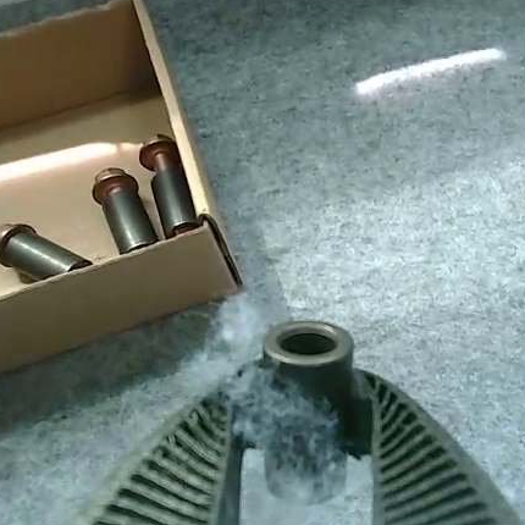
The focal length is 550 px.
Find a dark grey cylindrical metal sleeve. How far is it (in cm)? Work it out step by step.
Location: (131, 226)
Opposite edges: (109, 226), (144, 211)
Size in pixels = sqrt((144 - 109)^2 + (226 - 211)^2) = 38 px
Real size ≈ 1.6 cm
Distance from the camera = focal length * real size / size in pixels = 550 * 1.6 / 38 = 23.2 cm
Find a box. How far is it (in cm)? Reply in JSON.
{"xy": [44, 104], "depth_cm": 29.7}
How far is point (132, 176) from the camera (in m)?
0.277
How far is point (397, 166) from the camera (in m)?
0.271
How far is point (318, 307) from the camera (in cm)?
23.3
